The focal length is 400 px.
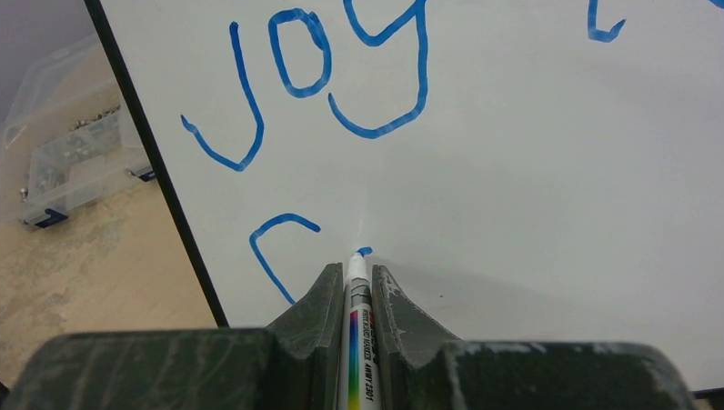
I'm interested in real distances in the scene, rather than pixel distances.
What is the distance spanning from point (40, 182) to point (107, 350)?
0.474 metres

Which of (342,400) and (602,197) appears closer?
(342,400)

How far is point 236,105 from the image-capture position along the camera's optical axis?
16.1cm

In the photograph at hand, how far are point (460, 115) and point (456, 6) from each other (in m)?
0.040

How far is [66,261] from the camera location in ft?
1.250

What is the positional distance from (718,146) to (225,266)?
225mm

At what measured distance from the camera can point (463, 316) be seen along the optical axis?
0.199 metres

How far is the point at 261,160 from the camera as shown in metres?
0.169

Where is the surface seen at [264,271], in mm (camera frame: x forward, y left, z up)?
(190, 47, -32)

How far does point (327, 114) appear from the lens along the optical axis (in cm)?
16.2

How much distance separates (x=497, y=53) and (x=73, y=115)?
1.571ft

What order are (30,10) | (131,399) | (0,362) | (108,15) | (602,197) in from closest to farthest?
(131,399), (108,15), (602,197), (0,362), (30,10)

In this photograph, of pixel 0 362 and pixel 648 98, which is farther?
pixel 0 362

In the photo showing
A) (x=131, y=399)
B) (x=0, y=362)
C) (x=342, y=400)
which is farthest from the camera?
(x=0, y=362)

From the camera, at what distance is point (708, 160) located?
166 mm

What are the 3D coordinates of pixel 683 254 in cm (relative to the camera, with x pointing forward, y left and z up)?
(18.3, -15.2, -2.3)

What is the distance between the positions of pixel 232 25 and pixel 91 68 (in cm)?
46.0

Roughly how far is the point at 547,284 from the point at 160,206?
34.7 cm

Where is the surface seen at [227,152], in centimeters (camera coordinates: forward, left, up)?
(16.8, 5.7, 2.2)

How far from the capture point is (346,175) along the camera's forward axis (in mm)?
172

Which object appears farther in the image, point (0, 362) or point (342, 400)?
point (0, 362)

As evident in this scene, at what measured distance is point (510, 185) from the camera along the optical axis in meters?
0.172

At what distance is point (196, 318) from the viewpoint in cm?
32.6
